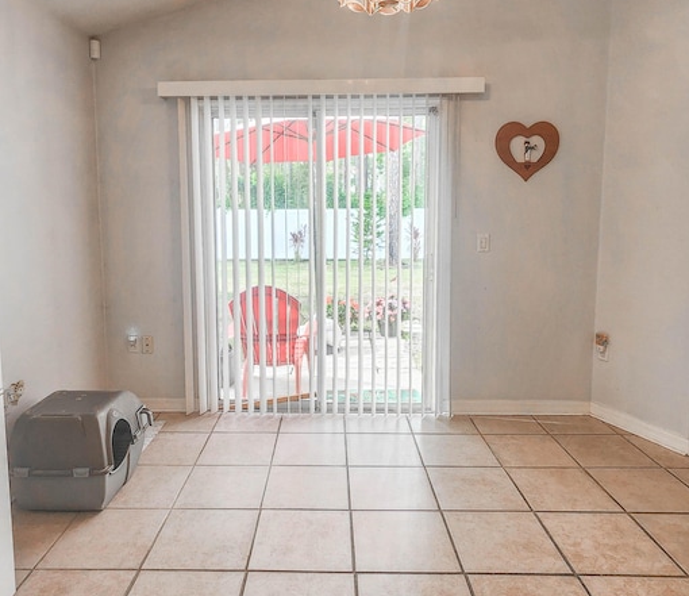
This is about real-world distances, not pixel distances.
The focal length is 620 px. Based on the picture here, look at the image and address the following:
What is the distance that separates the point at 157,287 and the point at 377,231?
147 cm

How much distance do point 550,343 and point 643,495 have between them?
1.28 m

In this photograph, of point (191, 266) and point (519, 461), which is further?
point (191, 266)

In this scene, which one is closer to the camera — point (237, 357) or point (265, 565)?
point (265, 565)

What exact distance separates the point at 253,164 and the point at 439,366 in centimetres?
174

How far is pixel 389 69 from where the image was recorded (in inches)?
151

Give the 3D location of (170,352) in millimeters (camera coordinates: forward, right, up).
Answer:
(4061, -1147, -356)

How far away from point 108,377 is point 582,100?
350 cm

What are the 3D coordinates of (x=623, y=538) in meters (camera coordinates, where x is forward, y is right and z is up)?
(2.55, 1.13, -0.97)

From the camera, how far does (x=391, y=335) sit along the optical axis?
13.0 feet

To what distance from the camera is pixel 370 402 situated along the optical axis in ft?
13.3

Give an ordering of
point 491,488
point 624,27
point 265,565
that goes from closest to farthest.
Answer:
point 265,565
point 491,488
point 624,27

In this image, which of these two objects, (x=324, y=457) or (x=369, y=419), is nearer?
(x=324, y=457)

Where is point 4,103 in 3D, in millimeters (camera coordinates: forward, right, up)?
(2812, -1565, 896)

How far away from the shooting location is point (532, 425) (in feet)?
12.9

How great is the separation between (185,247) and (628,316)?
2746 mm

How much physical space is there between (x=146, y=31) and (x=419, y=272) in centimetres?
225

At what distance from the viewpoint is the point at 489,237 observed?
13.0 feet

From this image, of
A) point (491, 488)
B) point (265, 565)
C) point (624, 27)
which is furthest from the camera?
point (624, 27)

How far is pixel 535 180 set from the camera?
3.92 meters

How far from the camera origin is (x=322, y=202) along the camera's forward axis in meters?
3.84

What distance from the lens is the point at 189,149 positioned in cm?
384

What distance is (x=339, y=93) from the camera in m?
3.75
